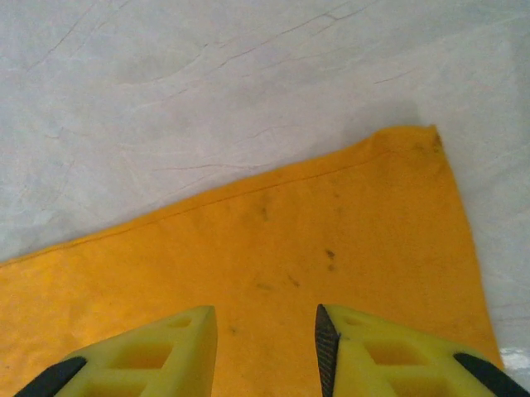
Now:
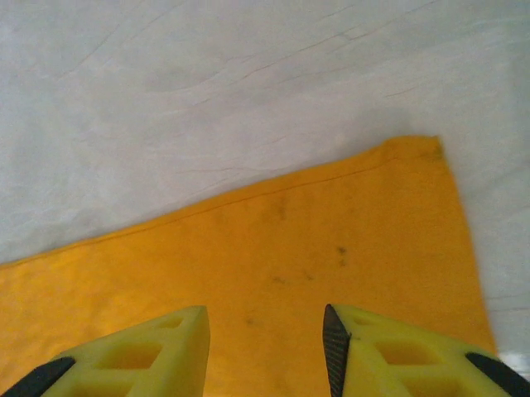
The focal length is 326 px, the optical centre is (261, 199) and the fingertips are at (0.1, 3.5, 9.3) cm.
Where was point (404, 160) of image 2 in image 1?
[397, 153]
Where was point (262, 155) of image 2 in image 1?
[242, 150]
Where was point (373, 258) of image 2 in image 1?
[364, 262]
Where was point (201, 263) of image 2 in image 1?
[181, 267]
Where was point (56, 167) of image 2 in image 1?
[28, 166]
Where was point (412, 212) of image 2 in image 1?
[407, 212]
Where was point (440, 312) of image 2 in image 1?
[440, 321]
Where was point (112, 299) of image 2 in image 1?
[89, 306]
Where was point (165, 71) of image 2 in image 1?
[137, 60]
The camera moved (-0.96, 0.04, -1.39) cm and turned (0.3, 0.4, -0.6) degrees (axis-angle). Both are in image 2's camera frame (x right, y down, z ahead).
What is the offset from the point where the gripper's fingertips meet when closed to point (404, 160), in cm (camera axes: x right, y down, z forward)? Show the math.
In image 1: (397, 153)
Lens distortion: small
Corrected for the turn = (397, 153) rotated by (-0.3, -0.4, 0.6) degrees = (395, 156)
Parallax in x = 395 - 404 = -9 px, too small to triangulate
Depth by eye: about 14.1 cm
Right of the camera = (x - centre x) * depth / focal length = (404 - 261) * 14.1 / 326 = 6.2 cm
Down from the camera = (y - centre y) * depth / focal length = (160 - 199) * 14.1 / 326 = -1.7 cm
From the fingertips = (right, down, depth) - fingertips = (6.2, -1.7, 14.1) - (0.1, 3.5, 9.3) = (6.1, -5.2, 4.8) cm
Would the fingertips close on that exact spot? no
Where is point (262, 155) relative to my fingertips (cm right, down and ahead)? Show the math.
In image 1: (242, 150)
Lens distortion: small
Corrected for the turn = (242, 150) rotated by (-0.3, -0.4, 0.6) degrees = (240, 152)
Parallax in x = 240 - 262 = -22 px
Pixels from centre = 240 - 261 = -21 px
Depth = (focal length * move right - pixels from centre * move ahead) / parallax = (326 * (-0.96) - (-21) * (-1.39)) / (-22) = (-312.96 - 29.19) / (-22) = -342.15 / (-22) = 15.6 cm
Right of the camera = (x - centre x) * depth / focal length = (262 - 261) * 15.6 / 326 = 0.0 cm
Down from the camera = (y - centre y) * depth / focal length = (155 - 199) * 15.6 / 326 = -2.1 cm
From the fingertips = (right, down, depth) - fingertips = (0.0, -2.1, 15.6) - (0.1, 3.5, 9.3) = (-0.1, -5.6, 6.3) cm
Would the fingertips close on that exact spot? no
